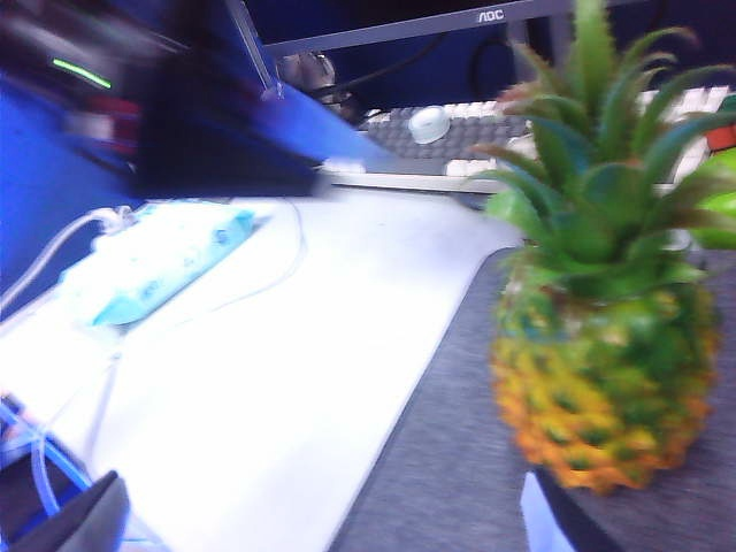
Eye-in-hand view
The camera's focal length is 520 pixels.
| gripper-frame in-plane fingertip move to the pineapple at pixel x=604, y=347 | 98 mm right, 52 mm down |
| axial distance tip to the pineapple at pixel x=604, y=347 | 102 mm |
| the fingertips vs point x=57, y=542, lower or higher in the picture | higher |
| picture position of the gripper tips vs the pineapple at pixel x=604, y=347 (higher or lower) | lower |
